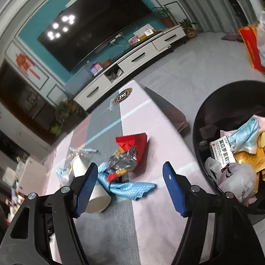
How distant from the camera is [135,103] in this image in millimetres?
344

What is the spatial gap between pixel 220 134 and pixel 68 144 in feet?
1.805

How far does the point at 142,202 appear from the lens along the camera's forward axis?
0.534 feet

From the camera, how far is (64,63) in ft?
5.140

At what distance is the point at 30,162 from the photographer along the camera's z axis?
1.402ft

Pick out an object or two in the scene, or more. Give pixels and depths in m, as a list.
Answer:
- blue wrapper (131, 188): 0.177 m
- black bin (205, 126): 0.191 m

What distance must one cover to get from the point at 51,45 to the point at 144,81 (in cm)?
162.3

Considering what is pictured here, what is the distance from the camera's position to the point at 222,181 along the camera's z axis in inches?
5.38

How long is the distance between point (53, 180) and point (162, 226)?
1.483 ft

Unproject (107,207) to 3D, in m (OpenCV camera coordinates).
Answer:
(-0.044, 0.132, 0.190)

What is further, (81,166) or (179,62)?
(179,62)

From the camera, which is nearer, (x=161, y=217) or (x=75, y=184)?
(x=75, y=184)

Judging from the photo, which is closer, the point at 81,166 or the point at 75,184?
the point at 75,184

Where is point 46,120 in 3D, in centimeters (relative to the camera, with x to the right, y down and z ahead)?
(-227.8, -32.8, 276.0)

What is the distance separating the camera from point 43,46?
1265 millimetres

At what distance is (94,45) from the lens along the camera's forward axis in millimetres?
1519

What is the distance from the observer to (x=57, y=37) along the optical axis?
49.52 inches

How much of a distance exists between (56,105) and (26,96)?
990 millimetres
